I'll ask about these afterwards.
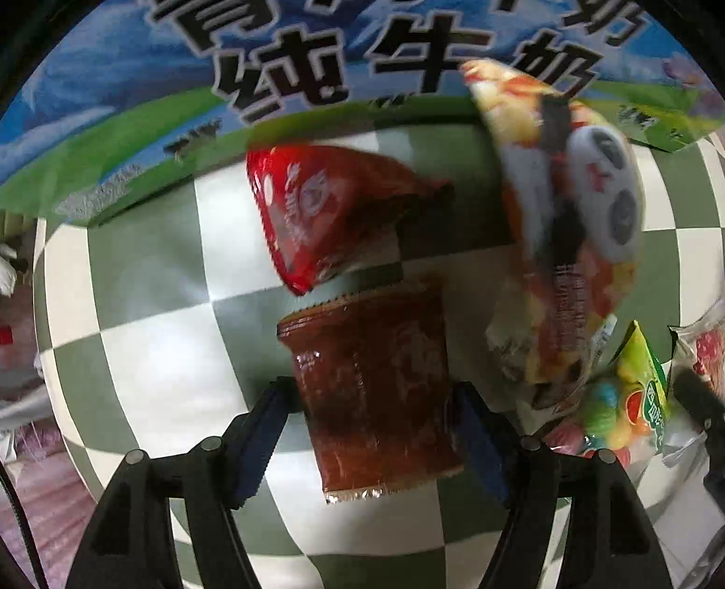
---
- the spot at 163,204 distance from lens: 103 mm
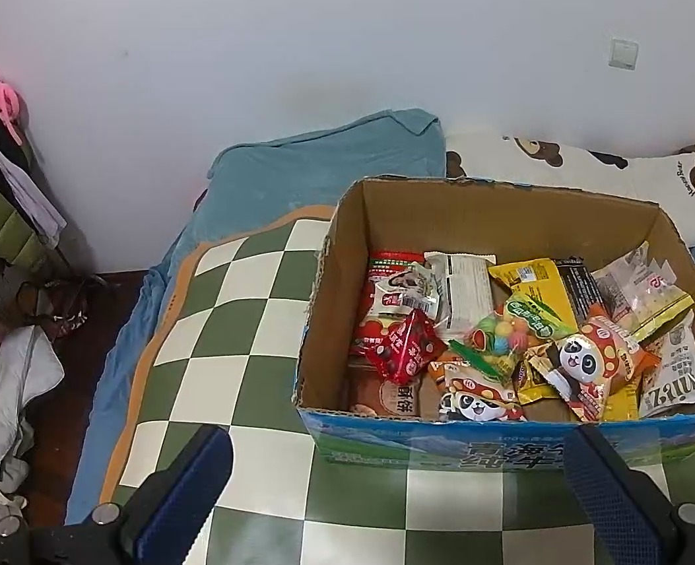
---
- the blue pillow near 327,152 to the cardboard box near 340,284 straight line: 885 mm
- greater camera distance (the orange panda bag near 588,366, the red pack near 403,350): the red pack
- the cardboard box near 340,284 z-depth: 363 mm
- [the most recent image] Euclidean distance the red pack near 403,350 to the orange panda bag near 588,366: 154 mm
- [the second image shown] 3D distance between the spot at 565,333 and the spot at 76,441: 1802 mm
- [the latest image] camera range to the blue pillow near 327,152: 1157 mm
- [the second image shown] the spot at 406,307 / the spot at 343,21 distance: 938 mm
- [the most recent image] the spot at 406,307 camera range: 383 mm
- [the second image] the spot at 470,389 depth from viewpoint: 318 mm
